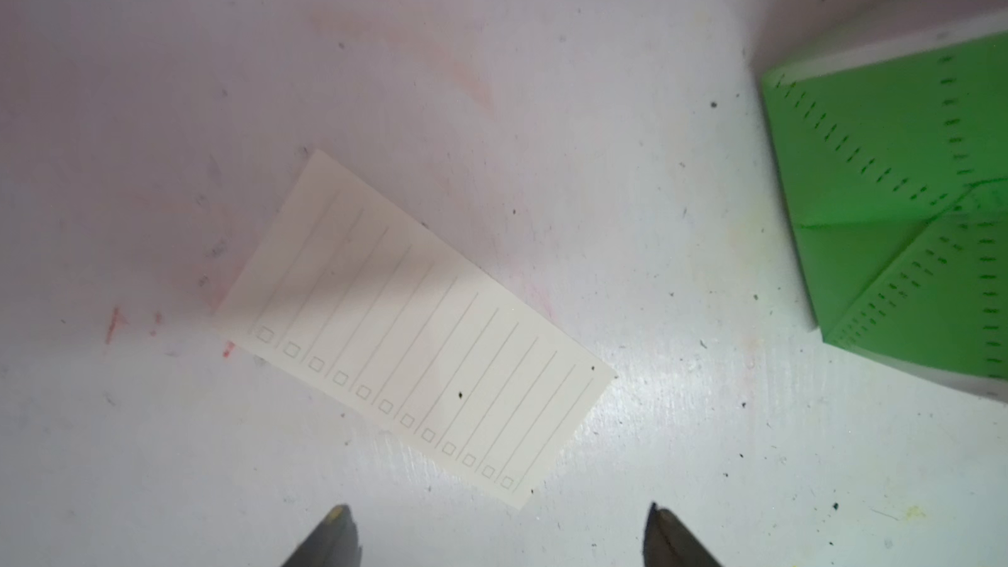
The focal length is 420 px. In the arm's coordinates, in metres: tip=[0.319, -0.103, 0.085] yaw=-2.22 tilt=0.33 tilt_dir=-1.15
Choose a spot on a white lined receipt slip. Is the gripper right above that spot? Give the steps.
White lined receipt slip: at (357, 303)
Going straight down, the gripper lands at: (465, 392)
Error right in the picture ≈ -0.039 m
Error up in the picture ≈ 0.035 m
Picture right, in the arm's axes = (cos(yaw), sin(yaw)) = (cos(-2.22), sin(-2.22)) = (-0.605, -0.797)
Picture up, in the arm's axes = (-sin(yaw), cos(yaw)) = (0.797, -0.605)
Move = error right × picture right + error up × picture up = -0.039 × (-0.605, -0.797) + 0.035 × (0.797, -0.605) = (0.051, 0.010) m
Target = tip + move = (0.319, -0.103) + (0.051, 0.010) = (0.370, -0.093) m
Distance to move = √(0.051² + 0.010²) = 0.052 m
Lined up (within 0.02 m)? 0.052 ≥ 0.02, so no
